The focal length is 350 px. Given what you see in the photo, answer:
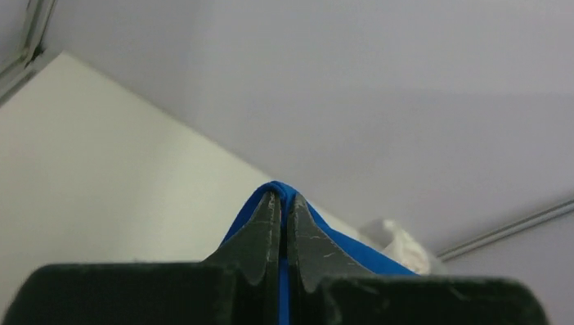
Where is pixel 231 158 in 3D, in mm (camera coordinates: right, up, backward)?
(-137, 10, -878)

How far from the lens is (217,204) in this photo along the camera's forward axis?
0.771 meters

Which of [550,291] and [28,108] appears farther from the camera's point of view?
[550,291]

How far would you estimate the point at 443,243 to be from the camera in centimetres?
108.4

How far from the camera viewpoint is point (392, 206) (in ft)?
3.222

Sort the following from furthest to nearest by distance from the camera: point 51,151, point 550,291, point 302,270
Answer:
point 550,291, point 51,151, point 302,270

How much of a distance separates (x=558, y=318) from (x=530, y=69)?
0.582 metres

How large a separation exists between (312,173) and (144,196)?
1.383 feet

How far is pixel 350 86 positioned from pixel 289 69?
132 mm

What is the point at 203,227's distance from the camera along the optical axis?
28.15 inches

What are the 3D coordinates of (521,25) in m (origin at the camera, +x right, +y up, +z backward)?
(0.412, 0.240, -0.615)

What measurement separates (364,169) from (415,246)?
0.292 metres

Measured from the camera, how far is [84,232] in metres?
0.562

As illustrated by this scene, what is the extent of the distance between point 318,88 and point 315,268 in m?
0.691

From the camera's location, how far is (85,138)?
2.125 feet

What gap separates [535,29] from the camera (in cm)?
61.8

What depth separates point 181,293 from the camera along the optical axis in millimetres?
33

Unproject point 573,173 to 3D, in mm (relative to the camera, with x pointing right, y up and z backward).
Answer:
(685, -25, -842)

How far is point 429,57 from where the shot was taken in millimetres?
672

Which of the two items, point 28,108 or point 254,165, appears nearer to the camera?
point 28,108

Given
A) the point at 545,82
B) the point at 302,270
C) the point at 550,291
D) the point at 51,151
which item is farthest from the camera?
the point at 550,291

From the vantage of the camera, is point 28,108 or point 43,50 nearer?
point 28,108

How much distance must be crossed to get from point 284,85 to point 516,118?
497mm
